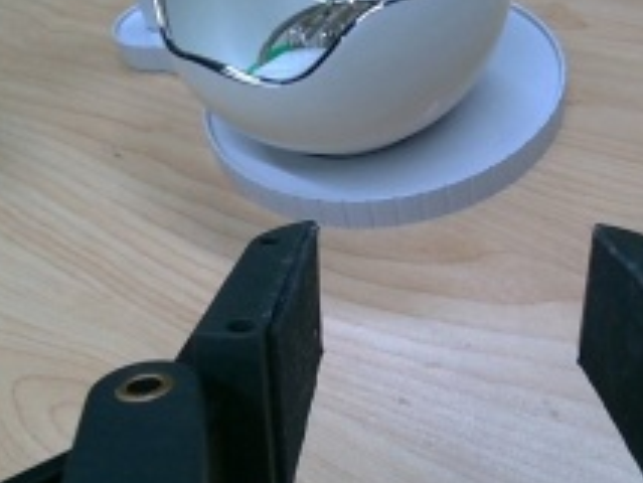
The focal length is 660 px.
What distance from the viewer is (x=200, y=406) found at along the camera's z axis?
6.9cm

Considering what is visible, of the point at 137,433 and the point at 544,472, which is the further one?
the point at 544,472

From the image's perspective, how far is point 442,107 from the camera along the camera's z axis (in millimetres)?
241

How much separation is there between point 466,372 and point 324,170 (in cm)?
10.4

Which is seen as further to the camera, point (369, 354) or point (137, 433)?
point (369, 354)

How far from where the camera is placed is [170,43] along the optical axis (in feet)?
0.81

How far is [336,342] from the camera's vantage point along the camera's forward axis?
231 mm

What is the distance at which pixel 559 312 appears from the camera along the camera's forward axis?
0.717 feet

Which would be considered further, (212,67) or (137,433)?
(212,67)

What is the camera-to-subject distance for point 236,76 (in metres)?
0.23

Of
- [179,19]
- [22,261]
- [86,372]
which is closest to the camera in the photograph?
[86,372]

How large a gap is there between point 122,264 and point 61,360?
4.6cm

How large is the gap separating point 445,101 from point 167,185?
0.443ft

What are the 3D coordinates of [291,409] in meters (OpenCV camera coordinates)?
(-0.004, 0.021, 0.083)

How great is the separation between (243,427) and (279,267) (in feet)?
0.08

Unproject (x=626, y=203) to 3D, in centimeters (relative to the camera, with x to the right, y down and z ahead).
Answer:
(11.8, -1.5, 24.3)

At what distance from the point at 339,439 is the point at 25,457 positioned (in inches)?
4.16

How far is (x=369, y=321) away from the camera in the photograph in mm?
233

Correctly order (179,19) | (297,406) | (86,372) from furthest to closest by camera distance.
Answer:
(179,19), (86,372), (297,406)

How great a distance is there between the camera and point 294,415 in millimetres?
85

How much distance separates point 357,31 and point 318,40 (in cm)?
9.6

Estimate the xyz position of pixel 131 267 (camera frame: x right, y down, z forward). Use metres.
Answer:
(-0.076, 0.011, 0.276)

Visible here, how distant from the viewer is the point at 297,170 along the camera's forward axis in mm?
274
